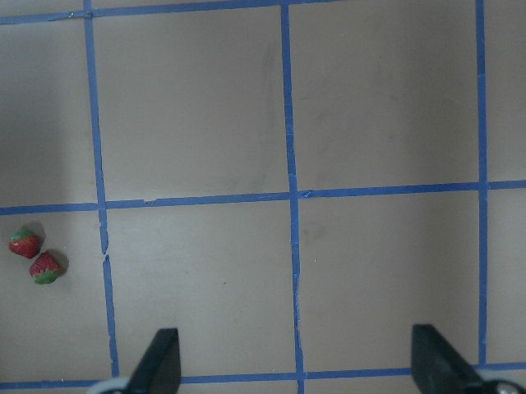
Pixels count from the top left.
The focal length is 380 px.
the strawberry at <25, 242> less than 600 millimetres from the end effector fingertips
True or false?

true

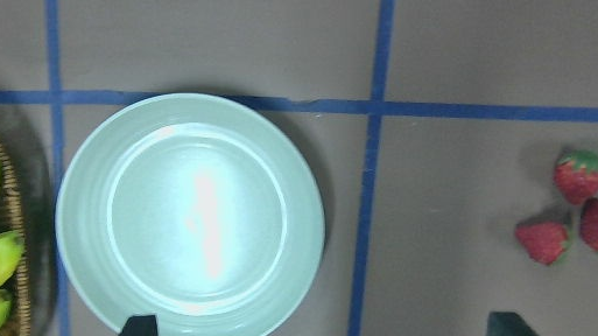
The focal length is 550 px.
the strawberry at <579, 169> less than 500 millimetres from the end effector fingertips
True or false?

true

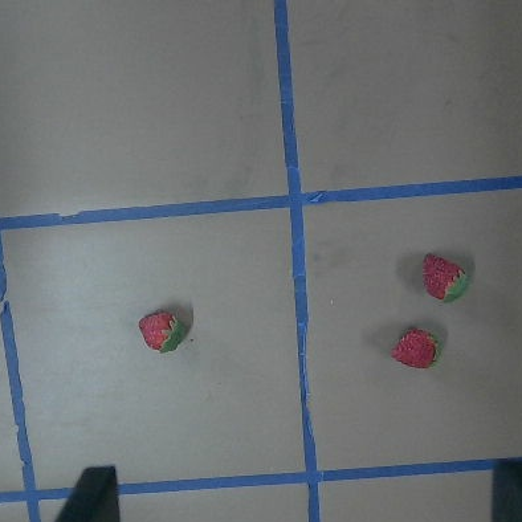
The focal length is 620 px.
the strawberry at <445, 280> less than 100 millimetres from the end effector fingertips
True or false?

false

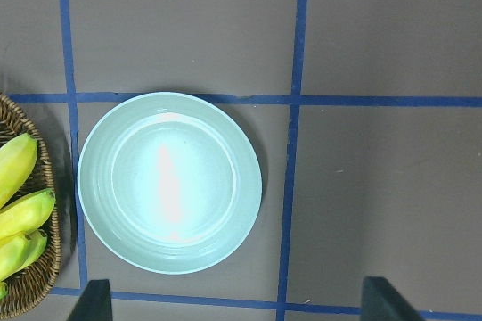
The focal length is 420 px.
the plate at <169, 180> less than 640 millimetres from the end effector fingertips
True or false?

true

